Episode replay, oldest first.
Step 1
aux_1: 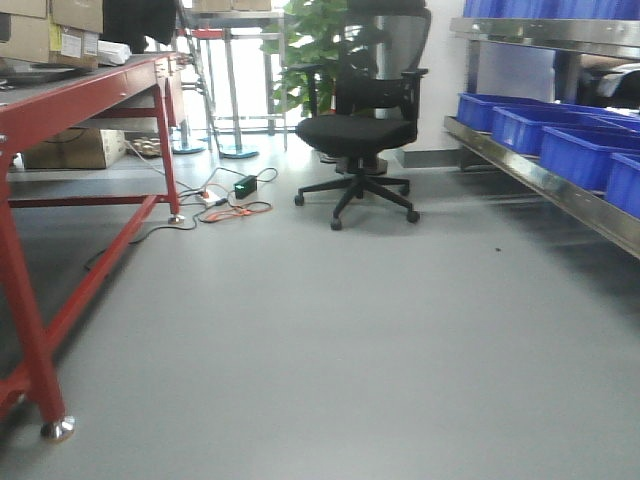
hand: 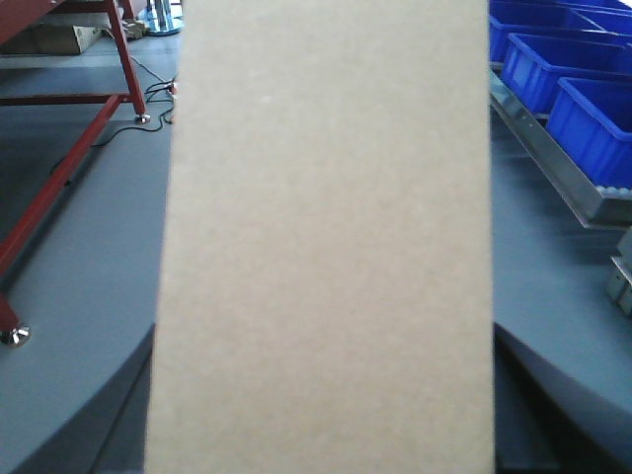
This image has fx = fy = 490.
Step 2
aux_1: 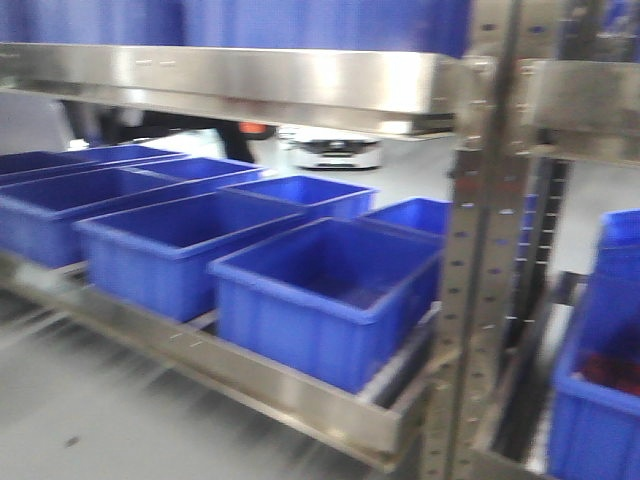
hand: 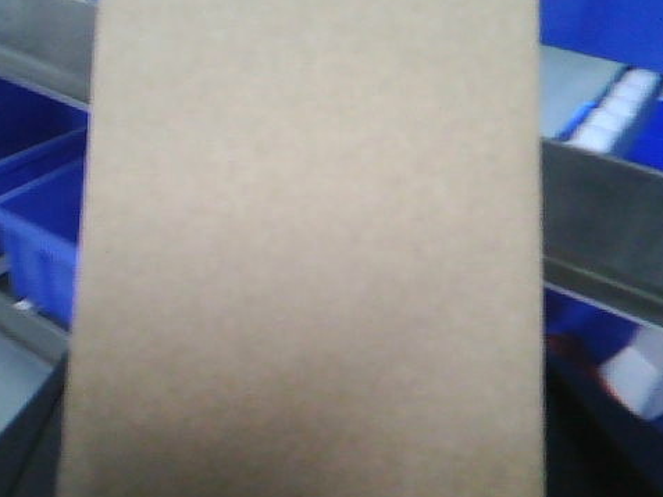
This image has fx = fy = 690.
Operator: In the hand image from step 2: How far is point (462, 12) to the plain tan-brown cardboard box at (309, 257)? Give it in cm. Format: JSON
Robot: {"result_cm": 3.7}
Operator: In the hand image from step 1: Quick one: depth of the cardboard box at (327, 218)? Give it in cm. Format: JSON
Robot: {"result_cm": 7.2}
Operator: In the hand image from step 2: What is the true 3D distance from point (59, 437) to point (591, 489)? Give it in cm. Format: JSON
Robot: {"result_cm": 6.3}
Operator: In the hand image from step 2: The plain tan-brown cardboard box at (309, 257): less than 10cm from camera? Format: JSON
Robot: {"result": true}
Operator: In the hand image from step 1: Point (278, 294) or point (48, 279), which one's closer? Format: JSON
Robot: {"result": "point (278, 294)"}
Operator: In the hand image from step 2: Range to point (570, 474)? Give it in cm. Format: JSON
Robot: {"result_cm": 8.7}
